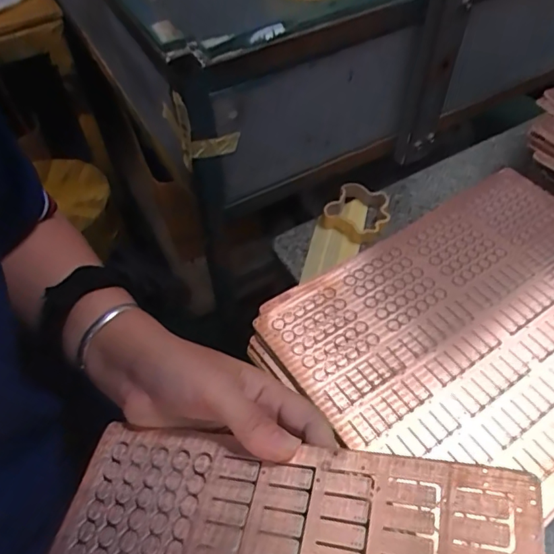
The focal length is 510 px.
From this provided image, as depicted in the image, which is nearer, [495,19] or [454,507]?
[454,507]

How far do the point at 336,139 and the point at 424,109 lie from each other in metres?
0.108

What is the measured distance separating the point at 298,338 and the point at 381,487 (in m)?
0.196

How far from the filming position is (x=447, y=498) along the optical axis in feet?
0.751

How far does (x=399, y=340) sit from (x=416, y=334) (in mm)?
16

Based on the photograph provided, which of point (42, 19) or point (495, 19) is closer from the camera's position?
point (495, 19)

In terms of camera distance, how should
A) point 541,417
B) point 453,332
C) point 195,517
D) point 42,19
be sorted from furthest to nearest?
point 42,19 > point 453,332 > point 541,417 > point 195,517

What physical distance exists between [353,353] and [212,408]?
17.9 cm

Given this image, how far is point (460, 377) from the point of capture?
40.7 centimetres

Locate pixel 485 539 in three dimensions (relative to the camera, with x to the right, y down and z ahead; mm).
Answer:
(89, 111, 215)

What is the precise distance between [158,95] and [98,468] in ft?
1.102

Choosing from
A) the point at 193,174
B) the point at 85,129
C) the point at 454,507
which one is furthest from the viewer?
the point at 85,129

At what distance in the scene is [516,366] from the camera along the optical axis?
0.412 m

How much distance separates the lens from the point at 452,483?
23.2 centimetres

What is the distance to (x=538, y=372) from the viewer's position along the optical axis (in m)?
0.407

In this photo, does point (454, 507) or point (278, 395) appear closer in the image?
point (454, 507)

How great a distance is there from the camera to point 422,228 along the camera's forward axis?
49.5 cm

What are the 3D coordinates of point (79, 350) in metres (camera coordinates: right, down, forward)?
(-0.131, 0.048, 0.334)

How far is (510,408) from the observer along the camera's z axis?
1.276 ft

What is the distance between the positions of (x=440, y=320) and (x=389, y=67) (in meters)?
0.255

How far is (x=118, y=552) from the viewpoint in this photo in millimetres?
265

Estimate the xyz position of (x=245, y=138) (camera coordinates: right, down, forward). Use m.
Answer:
(-0.030, -0.133, 0.485)

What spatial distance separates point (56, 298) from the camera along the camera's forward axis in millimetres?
337
